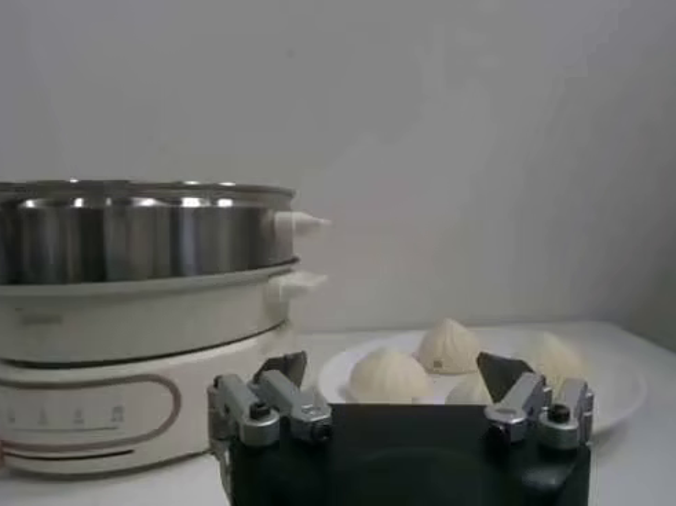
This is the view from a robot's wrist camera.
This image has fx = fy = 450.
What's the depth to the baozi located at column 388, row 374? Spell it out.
Forty-three centimetres.
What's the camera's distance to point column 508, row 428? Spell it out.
Fourteen centimetres.
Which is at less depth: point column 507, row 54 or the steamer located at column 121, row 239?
The steamer located at column 121, row 239.
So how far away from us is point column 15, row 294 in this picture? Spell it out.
Thirty-one centimetres.
